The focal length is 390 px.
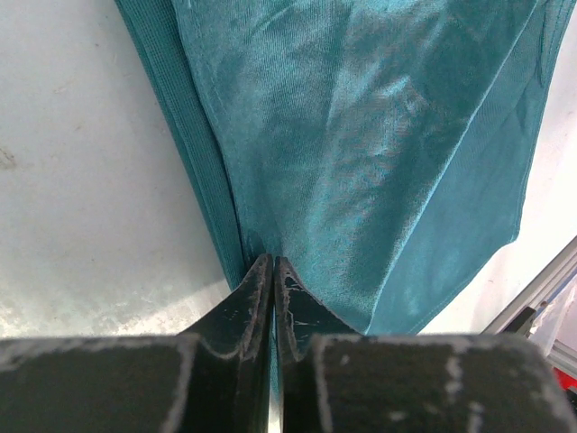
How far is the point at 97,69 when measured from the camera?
9.2 centimetres

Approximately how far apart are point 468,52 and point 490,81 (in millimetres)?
26

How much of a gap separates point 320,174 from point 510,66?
0.457 ft

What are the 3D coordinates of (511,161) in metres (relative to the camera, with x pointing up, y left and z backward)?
(0.037, -0.150, -0.264)

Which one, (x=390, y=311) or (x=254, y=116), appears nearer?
(x=254, y=116)

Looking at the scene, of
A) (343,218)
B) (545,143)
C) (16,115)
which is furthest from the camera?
(545,143)

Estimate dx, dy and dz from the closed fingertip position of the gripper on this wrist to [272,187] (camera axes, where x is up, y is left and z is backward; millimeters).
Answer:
(29, -1, 7)

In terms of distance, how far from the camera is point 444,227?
24.2 centimetres

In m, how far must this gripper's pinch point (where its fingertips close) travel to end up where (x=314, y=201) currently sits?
0.031

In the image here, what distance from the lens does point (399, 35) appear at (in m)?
0.152

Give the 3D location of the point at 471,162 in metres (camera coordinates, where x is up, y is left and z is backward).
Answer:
(0.032, -0.108, -0.231)

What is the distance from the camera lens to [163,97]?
10.2cm

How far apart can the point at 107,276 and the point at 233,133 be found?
2.29 inches

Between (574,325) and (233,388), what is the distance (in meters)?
0.816

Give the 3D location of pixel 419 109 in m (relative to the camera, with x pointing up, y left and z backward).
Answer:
(0.048, -0.058, -0.175)

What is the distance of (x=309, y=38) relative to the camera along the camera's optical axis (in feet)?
0.416

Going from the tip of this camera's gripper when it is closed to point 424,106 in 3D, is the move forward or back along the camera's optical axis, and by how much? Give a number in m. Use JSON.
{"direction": "forward", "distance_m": 0.026}

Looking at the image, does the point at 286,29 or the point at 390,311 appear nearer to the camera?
the point at 286,29

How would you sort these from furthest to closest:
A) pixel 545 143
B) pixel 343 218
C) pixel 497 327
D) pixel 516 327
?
1. pixel 516 327
2. pixel 497 327
3. pixel 545 143
4. pixel 343 218

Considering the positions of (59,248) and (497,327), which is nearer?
(59,248)

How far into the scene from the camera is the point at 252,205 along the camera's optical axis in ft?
0.455

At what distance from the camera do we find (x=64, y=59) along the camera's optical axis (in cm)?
8.7

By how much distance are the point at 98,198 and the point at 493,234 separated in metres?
0.280

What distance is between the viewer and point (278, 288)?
4.24 inches

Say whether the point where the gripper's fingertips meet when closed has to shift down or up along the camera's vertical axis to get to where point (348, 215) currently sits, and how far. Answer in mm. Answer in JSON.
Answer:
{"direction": "up", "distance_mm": 19}

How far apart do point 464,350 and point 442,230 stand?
0.223 meters

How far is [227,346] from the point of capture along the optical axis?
67mm
